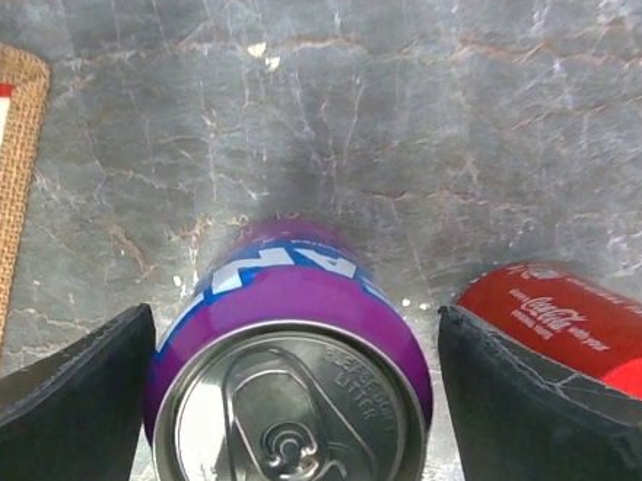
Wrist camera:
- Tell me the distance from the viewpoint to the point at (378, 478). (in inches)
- Depth: 4.5 in.
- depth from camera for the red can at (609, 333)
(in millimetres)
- Looks like 144 mm.
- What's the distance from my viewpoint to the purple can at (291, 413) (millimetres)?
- I'd say 109 mm.
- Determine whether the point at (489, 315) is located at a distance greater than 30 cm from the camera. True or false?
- false
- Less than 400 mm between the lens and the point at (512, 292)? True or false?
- true
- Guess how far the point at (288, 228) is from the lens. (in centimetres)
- It's roughly 18.3 cm from the lens.
